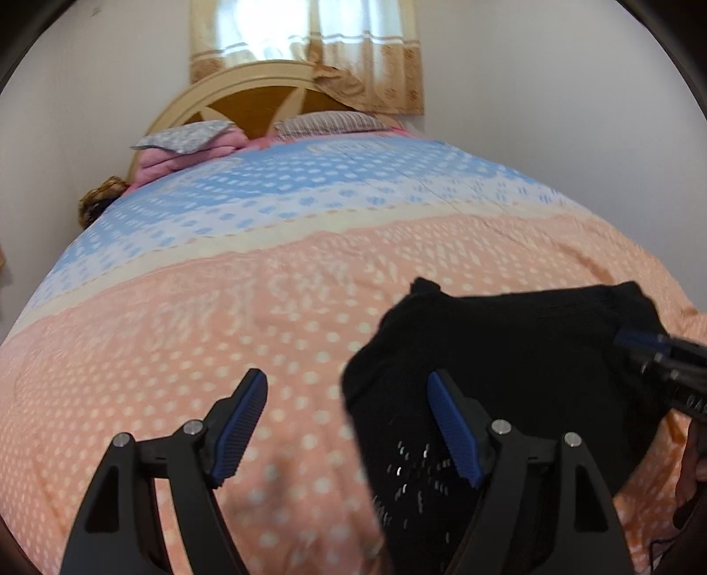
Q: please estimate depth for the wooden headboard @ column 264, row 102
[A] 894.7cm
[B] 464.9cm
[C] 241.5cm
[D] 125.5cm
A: [D]
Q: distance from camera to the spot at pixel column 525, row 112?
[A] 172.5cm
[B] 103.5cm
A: [B]
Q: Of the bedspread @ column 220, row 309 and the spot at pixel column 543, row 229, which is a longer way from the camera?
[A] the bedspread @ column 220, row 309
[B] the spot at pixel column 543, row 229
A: [B]
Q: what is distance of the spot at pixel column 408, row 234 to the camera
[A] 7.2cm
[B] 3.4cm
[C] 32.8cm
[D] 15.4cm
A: [C]
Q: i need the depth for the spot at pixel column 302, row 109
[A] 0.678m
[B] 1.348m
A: [B]
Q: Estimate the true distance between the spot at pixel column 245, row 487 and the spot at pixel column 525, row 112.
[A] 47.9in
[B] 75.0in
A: [B]
